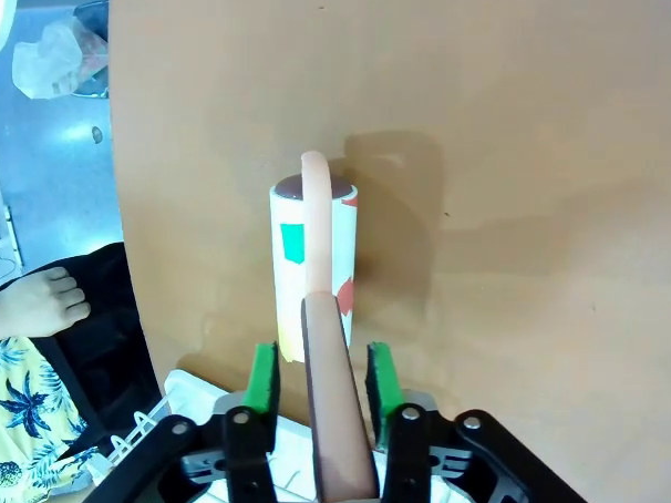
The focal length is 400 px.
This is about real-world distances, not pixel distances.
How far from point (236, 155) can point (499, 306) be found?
0.190 m

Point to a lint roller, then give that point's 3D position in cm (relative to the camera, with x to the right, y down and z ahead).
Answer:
(315,265), at (-0.9, 0.6, 17.9)

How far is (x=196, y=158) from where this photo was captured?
266mm

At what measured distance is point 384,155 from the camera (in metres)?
0.212

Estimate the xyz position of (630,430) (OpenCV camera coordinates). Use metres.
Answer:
(0.216, 0.131, 0.215)

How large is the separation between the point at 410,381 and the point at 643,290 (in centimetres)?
17.0

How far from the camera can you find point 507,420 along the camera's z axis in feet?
0.842

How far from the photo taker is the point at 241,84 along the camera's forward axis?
227mm

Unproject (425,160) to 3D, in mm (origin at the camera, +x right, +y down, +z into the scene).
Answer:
(47, -48, 204)

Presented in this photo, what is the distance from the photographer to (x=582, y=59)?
14.9cm

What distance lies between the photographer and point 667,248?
16.5 centimetres

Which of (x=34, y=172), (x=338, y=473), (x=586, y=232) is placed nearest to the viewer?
(x=338, y=473)

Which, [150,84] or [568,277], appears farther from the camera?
[150,84]

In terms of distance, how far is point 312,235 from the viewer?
17.8 cm

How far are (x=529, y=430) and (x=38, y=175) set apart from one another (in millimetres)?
2456

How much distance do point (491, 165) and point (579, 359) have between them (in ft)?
0.449

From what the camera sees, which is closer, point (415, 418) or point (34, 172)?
point (415, 418)

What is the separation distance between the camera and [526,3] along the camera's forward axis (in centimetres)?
14.9
